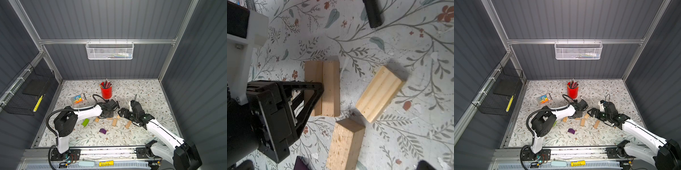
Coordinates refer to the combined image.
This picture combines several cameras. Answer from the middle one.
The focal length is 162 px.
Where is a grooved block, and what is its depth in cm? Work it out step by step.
Position in the image: (378, 93)
Endpoints: (362, 115), (394, 73)
Size in the image = √((394 − 362)² + (115 − 73)²) = 53 px
Actual size ≈ 5.9 cm
Distance from the camera = focal length × actual size / size in the image = 162 × 5.9 / 53 = 18.0 cm
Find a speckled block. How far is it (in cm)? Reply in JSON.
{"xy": [345, 148], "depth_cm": 19.5}
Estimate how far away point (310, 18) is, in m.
0.284
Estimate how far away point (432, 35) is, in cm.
16.4
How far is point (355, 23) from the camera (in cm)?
22.3
